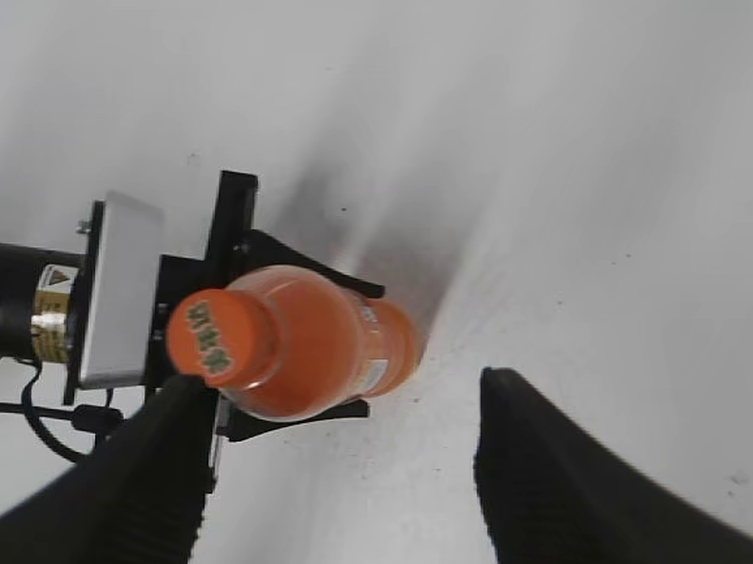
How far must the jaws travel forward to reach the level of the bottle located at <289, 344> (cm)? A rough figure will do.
approximately 8 centimeters
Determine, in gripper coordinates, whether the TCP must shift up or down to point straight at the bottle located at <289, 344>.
down
